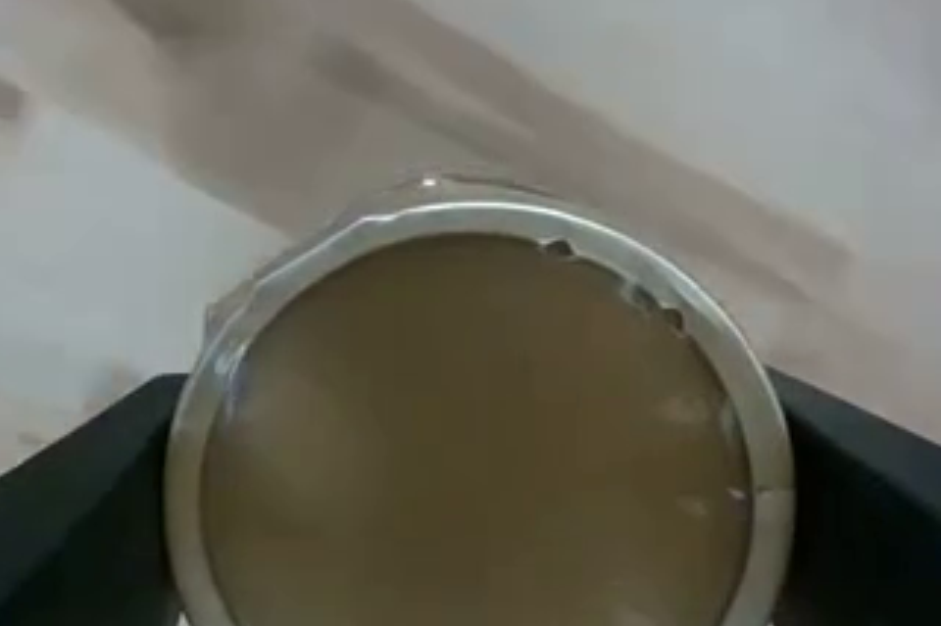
How far back from the lens is the lid?
Somewhere near 9.0 cm.

